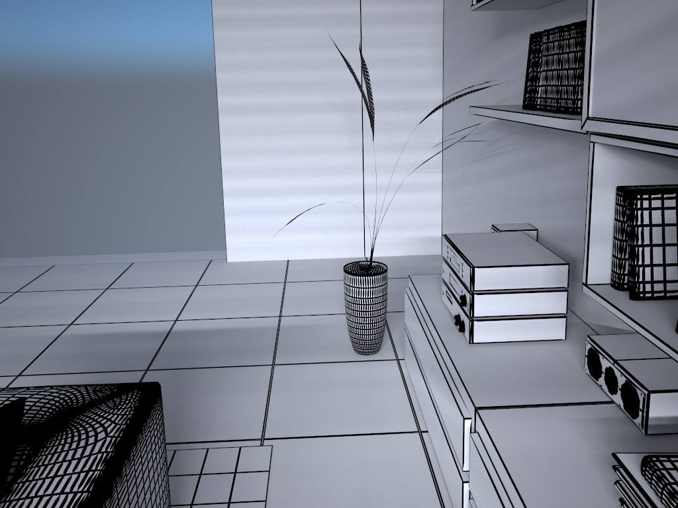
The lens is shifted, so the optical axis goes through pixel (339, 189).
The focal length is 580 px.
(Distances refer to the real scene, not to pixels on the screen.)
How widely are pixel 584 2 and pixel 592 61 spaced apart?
31.7 inches

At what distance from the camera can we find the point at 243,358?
2888 mm

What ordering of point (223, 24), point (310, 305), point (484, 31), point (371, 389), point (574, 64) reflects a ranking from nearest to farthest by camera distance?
point (574, 64), point (371, 389), point (484, 31), point (310, 305), point (223, 24)

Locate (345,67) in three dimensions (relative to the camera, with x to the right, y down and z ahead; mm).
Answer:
(51, -892, 4283)

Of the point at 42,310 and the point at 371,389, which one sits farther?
the point at 42,310

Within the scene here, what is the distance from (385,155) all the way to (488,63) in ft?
4.50

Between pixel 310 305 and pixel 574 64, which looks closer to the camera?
pixel 574 64

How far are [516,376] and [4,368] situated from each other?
8.02 feet

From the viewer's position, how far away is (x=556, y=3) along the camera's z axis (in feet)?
7.52

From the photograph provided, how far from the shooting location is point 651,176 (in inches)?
57.2

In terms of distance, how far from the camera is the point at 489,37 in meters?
3.17

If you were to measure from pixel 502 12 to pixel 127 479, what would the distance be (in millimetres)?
2597

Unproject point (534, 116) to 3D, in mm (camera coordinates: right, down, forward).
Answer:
(607, -227, 1810)

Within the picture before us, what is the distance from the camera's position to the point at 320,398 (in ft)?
8.22

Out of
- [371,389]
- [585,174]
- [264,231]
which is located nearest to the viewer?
[585,174]

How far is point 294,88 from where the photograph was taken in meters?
4.30

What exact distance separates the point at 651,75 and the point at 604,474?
2.88 ft

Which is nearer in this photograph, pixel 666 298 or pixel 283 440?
pixel 666 298

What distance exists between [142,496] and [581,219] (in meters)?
1.67

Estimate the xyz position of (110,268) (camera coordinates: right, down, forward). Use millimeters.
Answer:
(-1725, 602, 4402)

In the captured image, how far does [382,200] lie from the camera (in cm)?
447

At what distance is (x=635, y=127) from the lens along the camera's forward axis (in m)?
1.19

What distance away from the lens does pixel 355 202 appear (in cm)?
446
